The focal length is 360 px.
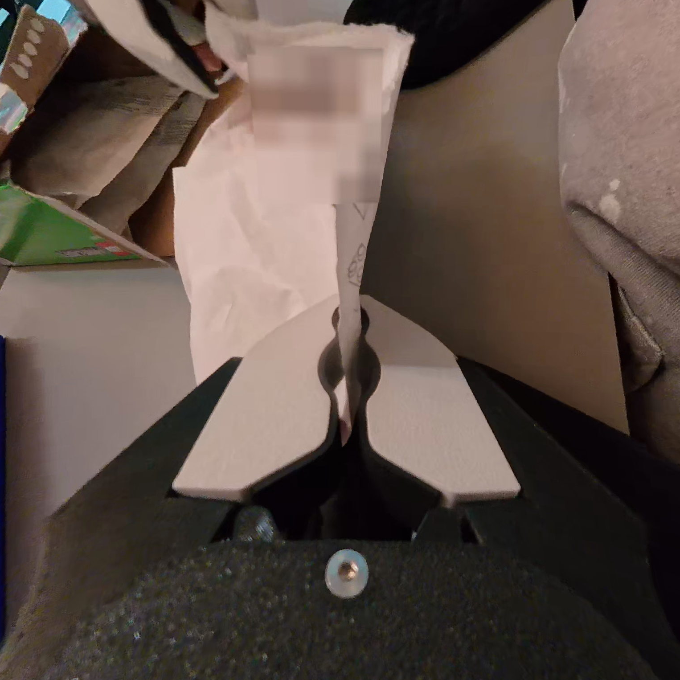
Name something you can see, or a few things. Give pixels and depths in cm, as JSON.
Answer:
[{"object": "crumpled white paper bag", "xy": [259, 250], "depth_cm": 16.9}, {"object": "open cardboard box", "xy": [32, 51], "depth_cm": 24.3}, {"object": "green set box", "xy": [18, 222], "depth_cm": 27.7}, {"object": "white table", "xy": [88, 338], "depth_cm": 29.7}]

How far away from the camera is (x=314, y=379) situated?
8.9 centimetres

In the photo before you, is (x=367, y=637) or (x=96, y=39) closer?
(x=367, y=637)

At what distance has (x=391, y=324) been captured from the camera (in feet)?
0.358

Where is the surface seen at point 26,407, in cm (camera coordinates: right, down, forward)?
(-25.3, 5.4, 30.4)

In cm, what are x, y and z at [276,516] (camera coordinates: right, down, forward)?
(-1.2, 3.3, 7.0)

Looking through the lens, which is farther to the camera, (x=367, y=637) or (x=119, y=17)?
(x=119, y=17)

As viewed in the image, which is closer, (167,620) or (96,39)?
(167,620)

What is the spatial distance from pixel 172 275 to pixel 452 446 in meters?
0.261

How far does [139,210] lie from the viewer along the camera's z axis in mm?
327

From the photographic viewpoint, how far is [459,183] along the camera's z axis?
0.607 feet

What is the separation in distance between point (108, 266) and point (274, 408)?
0.317 meters

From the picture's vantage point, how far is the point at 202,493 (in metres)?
0.065

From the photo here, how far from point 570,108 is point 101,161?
0.320 metres

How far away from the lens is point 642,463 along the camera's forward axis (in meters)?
0.104

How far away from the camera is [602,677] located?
0.041 metres

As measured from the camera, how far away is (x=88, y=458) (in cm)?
24.7

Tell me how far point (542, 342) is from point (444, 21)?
0.201 m
